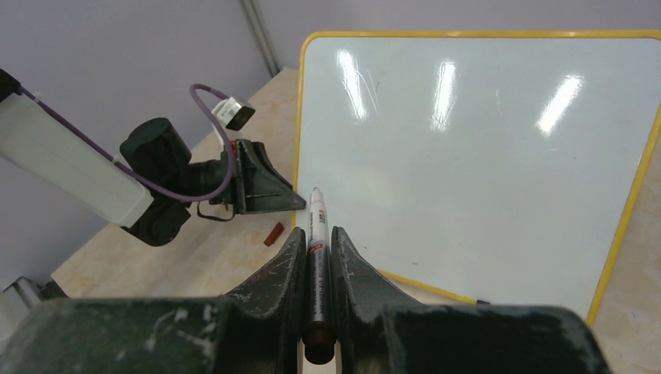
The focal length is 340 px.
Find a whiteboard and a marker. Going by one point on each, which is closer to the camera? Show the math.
Whiteboard: pixel (474, 136), depth ≈ 33.8 cm
Marker: pixel (319, 336), depth ≈ 9.1 cm
Compare the depths: 9.1 < 33.8
Closer: marker
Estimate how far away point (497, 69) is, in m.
0.314
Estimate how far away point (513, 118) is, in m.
0.316
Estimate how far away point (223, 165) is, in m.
0.444
